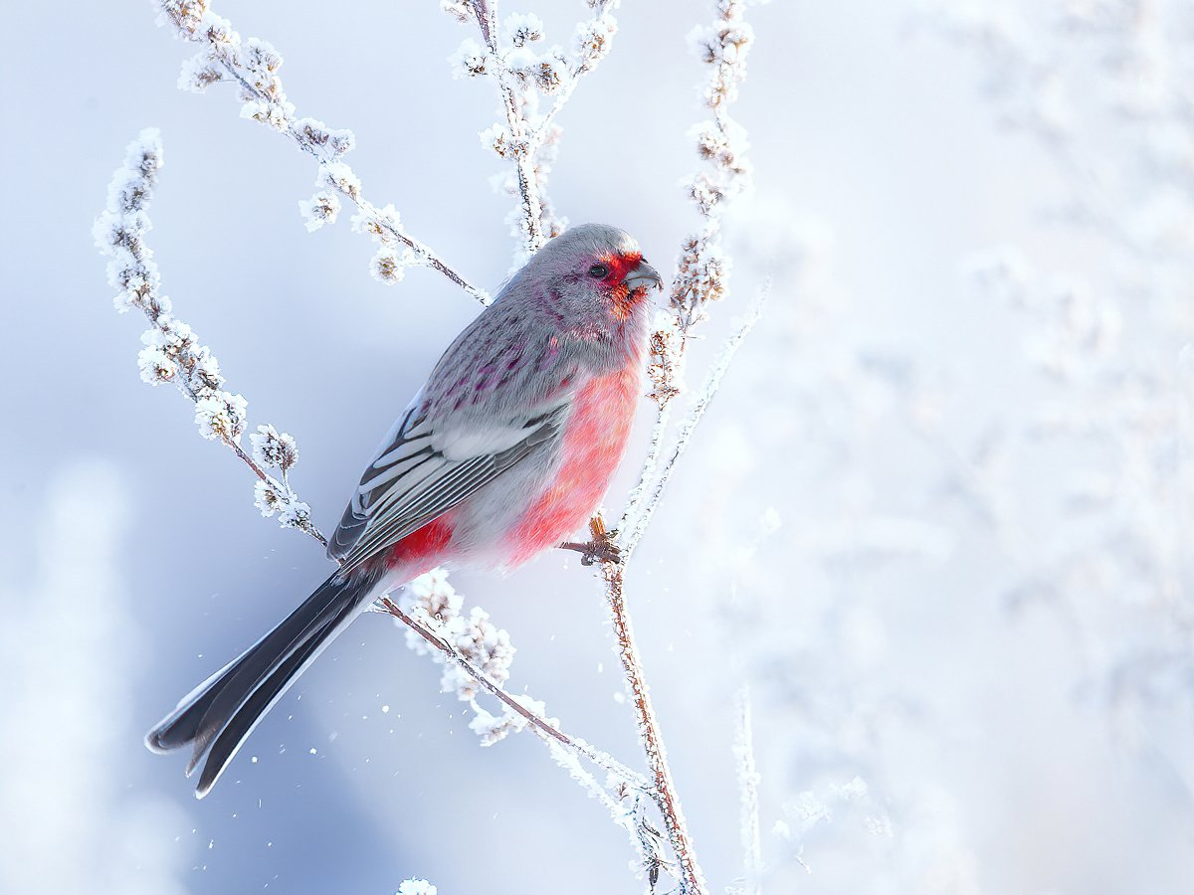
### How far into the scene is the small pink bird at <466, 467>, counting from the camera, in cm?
34 cm

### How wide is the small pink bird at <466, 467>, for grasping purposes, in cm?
5 cm

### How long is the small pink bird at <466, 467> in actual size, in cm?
15 cm

